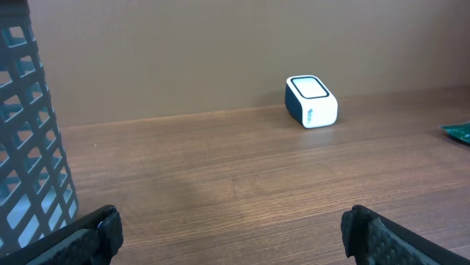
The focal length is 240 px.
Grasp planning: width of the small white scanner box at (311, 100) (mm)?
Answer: 122 mm
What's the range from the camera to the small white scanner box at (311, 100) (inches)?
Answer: 20.6 in
